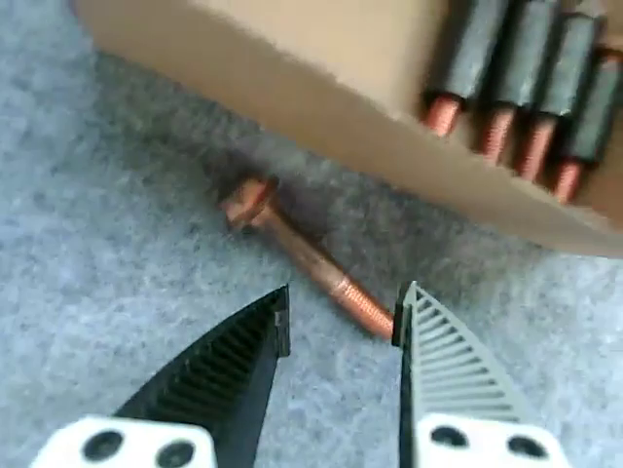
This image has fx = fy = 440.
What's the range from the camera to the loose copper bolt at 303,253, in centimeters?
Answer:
13.5 centimeters.
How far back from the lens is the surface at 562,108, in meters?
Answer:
0.145 meters.
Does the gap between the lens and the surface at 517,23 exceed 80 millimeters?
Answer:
Yep.
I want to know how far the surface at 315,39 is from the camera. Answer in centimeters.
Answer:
13.8 centimeters.
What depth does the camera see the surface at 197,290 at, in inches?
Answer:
5.2 inches.
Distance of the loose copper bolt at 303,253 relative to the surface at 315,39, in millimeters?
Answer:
66 millimeters.
